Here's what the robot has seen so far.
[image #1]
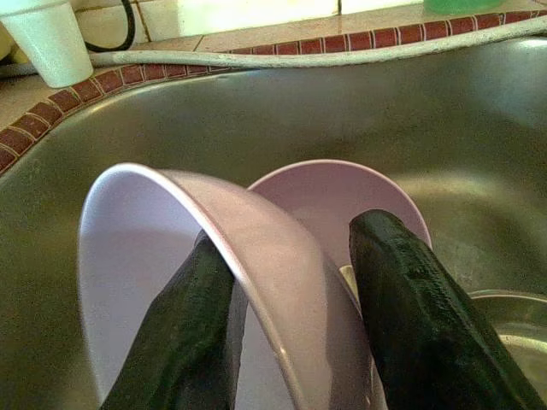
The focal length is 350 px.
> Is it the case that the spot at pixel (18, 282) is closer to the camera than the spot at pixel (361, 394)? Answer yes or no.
no
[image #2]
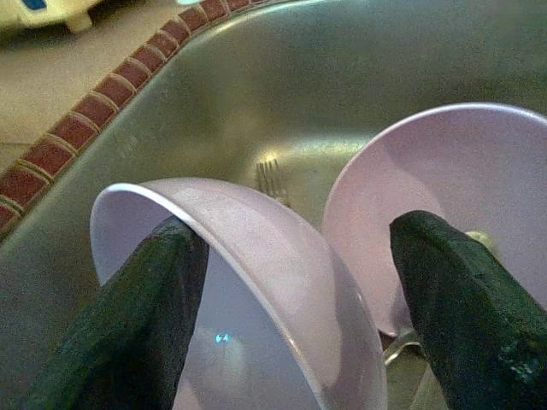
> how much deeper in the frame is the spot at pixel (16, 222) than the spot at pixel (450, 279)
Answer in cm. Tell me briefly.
The spot at pixel (16, 222) is 8.1 cm farther back.
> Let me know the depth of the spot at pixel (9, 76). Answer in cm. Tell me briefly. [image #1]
It's 30.8 cm away.
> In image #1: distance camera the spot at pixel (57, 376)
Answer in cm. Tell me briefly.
It's roughly 21.9 cm from the lens.
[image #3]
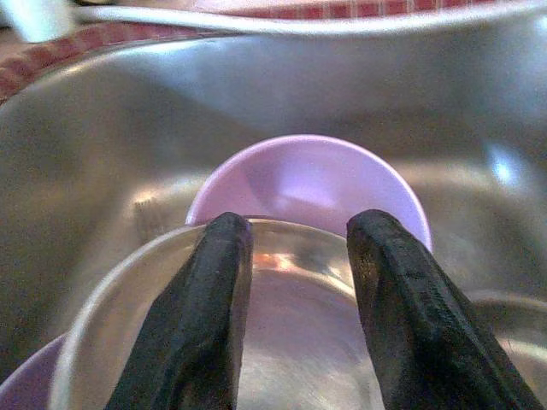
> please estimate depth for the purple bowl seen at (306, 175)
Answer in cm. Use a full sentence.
The camera is 22.5 cm from the purple bowl seen at (306, 175).
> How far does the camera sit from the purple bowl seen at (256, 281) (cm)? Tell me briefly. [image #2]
Looks like 7.3 cm.
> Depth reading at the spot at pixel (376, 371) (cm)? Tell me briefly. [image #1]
8.0 cm or so.
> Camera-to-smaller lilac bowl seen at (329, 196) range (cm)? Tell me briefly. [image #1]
It's 25.0 cm away.
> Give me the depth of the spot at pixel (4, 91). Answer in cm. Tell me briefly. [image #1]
Its depth is about 28.7 cm.
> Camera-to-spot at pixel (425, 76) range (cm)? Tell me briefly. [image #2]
Approximately 25.3 cm.
